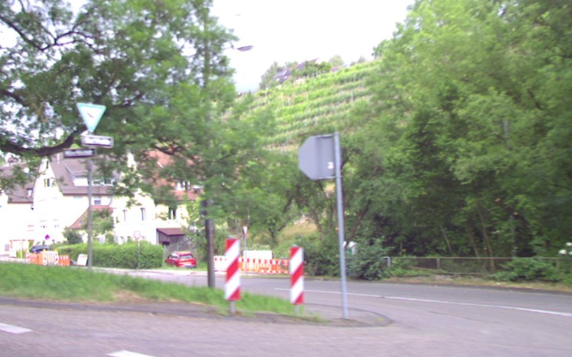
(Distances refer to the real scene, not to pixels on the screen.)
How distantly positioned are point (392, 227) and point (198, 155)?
26.2 m

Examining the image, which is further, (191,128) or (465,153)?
(465,153)

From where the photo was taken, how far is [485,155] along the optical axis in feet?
89.0

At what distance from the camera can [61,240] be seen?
241ft

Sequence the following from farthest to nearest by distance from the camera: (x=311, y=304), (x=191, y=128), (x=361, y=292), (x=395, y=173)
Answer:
(x=395, y=173) → (x=361, y=292) → (x=311, y=304) → (x=191, y=128)

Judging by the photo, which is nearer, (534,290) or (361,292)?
(534,290)

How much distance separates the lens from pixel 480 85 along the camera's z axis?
27312 mm

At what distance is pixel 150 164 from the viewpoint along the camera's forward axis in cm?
1413

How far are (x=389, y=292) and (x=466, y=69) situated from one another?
12012 millimetres

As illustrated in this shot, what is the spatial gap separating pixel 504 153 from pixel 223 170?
13.3 meters

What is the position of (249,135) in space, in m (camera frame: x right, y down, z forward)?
(-0.94, -1.03, 15.33)

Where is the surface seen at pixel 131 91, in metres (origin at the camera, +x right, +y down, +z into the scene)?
(-3.69, -2.03, 14.51)

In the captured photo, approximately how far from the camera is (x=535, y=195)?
25.1 m

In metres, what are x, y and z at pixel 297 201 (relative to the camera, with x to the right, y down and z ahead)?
(0.51, 1.13, 32.14)

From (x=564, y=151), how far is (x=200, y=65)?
12.5 m

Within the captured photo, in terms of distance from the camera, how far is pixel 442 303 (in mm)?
18795

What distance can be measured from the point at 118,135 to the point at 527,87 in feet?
52.8

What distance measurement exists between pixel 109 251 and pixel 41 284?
41.8 m

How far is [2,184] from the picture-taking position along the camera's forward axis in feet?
61.4

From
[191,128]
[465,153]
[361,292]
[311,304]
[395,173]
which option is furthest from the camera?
[395,173]

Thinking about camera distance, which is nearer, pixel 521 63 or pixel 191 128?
pixel 191 128

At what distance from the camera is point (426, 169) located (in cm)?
3066

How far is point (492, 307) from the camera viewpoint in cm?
1750
